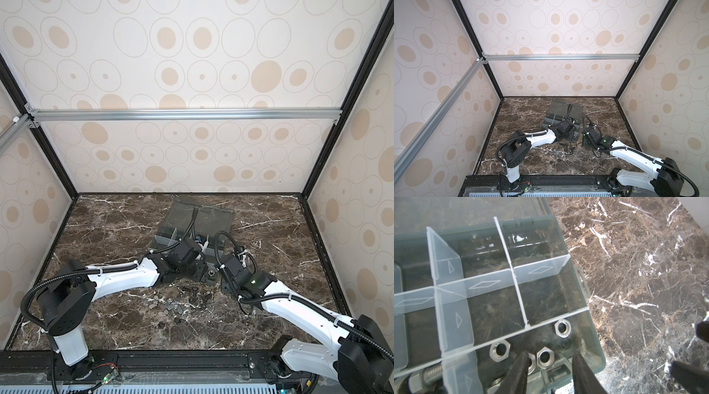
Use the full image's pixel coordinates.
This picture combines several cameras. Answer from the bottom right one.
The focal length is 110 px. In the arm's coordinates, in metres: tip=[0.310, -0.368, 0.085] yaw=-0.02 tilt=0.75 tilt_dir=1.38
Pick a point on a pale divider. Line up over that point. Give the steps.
Pale divider: at (486, 284)
Where the gripper would land: (542, 348)
Error right in the picture: about -0.072 m
Error up in the picture: about 0.073 m
Picture right, in the arm's axes = (cos(yaw), sin(yaw)) = (cos(-0.02), sin(-0.02)) = (1.000, -0.020)
Picture up, in the arm's axes = (-sin(yaw), cos(yaw)) = (0.020, 1.000)
Move = error right * picture right + error up * picture up = -0.072 * (1.000, -0.020) + 0.073 * (0.020, 1.000) = (-0.071, 0.074) m
Target = tip + move = (0.310, -0.368) + (-0.071, 0.074) = (0.239, -0.294) m
Distance to move = sqrt((-0.071)^2 + 0.074^2) = 0.103 m
Already lined up (within 0.02 m)? 0.103 >= 0.02, so no
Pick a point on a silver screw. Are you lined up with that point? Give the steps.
Silver screw: at (432, 373)
Where the gripper would land: (542, 348)
Error right in the picture: about -0.120 m
Error up in the picture: about -0.020 m
Picture right, in the arm's axes = (cos(yaw), sin(yaw)) = (cos(-0.02), sin(-0.02)) = (1.000, -0.020)
Picture up, in the arm's axes = (-sin(yaw), cos(yaw)) = (0.020, 1.000)
Move = error right * picture right + error up * picture up = -0.120 * (1.000, -0.020) + (-0.020) * (0.020, 1.000) = (-0.120, -0.018) m
Target = tip + move = (0.310, -0.368) + (-0.120, -0.018) = (0.190, -0.386) m
Distance to move = sqrt((-0.120)^2 + (-0.018)^2) = 0.121 m
Lined up (within 0.02 m)? 0.121 >= 0.02, so no
